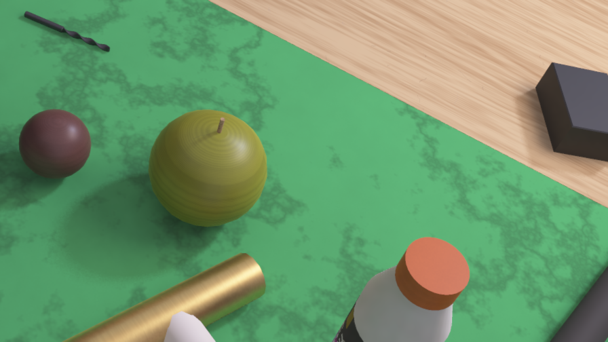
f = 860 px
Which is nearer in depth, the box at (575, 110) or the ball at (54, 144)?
the ball
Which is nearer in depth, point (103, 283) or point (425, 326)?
point (425, 326)
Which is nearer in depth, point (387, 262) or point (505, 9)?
point (387, 262)
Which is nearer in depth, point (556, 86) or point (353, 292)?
point (353, 292)
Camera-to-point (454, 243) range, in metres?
It's roughly 0.556 meters from the lens.
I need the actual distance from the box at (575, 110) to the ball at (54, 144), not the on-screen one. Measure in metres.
Approximately 0.372 meters.
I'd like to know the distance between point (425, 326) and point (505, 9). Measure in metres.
It comes to 0.434 meters.
